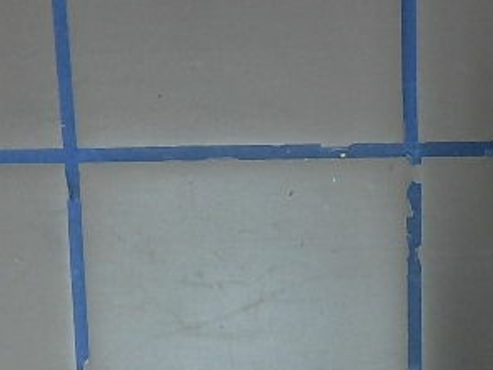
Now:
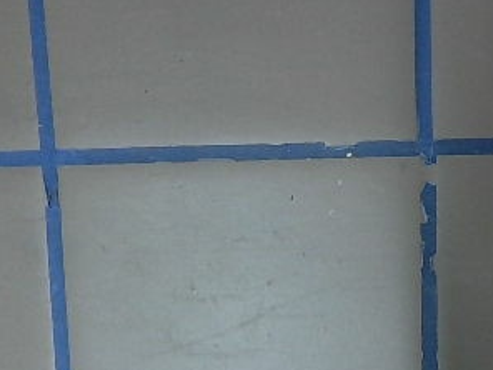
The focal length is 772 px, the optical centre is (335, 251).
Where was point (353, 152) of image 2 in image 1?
[347, 153]
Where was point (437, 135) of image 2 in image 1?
[421, 139]
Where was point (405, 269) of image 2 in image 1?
[393, 258]
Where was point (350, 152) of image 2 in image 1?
[344, 153]
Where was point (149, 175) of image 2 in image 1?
[162, 172]
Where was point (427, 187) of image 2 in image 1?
[412, 185]
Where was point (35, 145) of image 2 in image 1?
[58, 144]
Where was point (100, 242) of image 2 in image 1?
[117, 233]
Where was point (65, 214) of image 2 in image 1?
[85, 207]
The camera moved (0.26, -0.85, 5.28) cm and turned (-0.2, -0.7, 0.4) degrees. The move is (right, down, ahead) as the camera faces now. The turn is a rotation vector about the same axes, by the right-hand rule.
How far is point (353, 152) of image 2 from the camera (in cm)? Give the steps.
In image 1: (347, 153)
Lens distortion: small
With the camera's turn undone = (347, 153) rotated by (0.2, 0.7, -0.4) degrees = (356, 150)
Parallax in x = 356 - 353 = 3 px, too small to triangulate
Estimated depth ~ 47.8 cm
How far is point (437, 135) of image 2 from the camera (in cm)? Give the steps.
In image 1: (421, 139)
Lens distortion: small
With the camera's turn undone = (421, 139) rotated by (0.2, 0.7, -0.4) degrees = (430, 135)
Parallax in x = 430 - 437 = -7 px, too small to triangulate
Estimated depth ~ 47.3 cm
